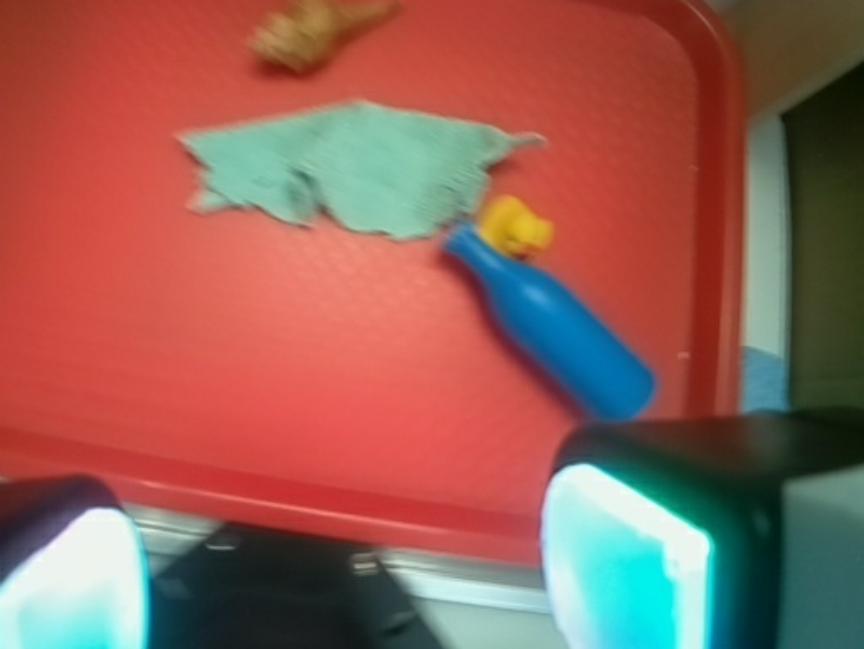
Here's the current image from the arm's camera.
1. how far between the tray at (237, 365) and the bottle at (555, 330)
Roughly is fine. Reply in plain English.
The segment joining the tray at (237, 365) and the bottle at (555, 330) has a length of 144 mm.
2. I'd like to know the width of the bottle. Roughly is fine. Reply in plain English.
Measured across, the bottle comes to 32 mm.
3. How long is the bottle please? Roughly is fine. Reply in plain English.
The span of the bottle along its longest direction is 115 mm.
